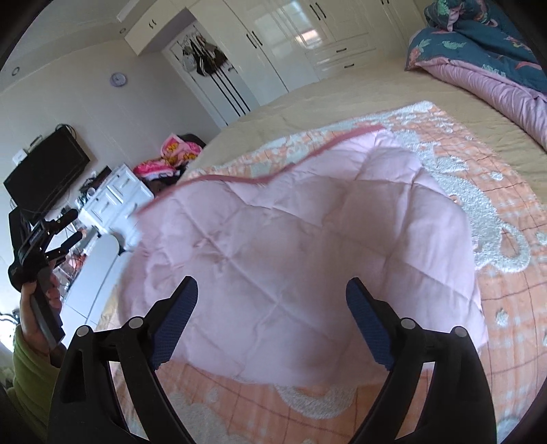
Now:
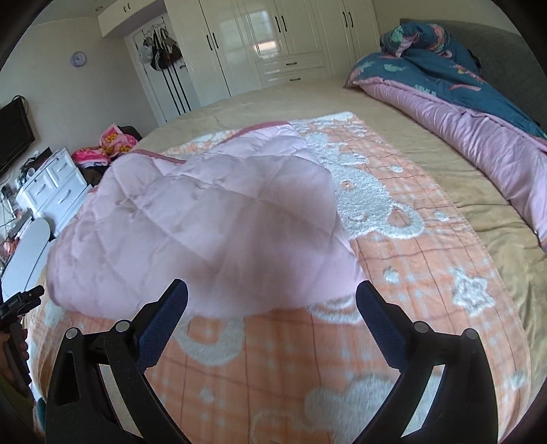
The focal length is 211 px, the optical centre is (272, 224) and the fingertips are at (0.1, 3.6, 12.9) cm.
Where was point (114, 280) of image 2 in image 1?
[207, 345]
